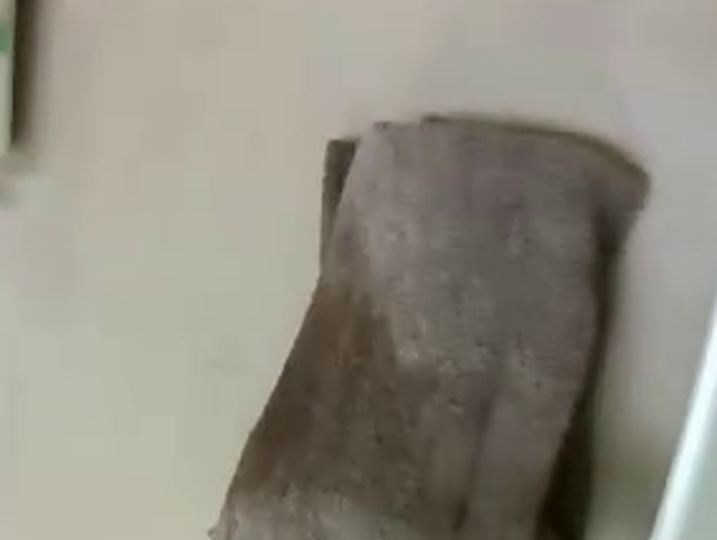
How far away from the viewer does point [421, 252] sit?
about 24.9 centimeters
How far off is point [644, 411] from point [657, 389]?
about 0.7 centimeters
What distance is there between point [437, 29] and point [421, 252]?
about 6.7 centimeters
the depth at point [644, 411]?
about 24.3 centimeters
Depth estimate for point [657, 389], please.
about 24.0 centimeters
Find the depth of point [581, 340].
about 23.7 centimeters
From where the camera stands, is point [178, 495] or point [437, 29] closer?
point [437, 29]
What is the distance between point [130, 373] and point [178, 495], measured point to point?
about 5.0 centimeters
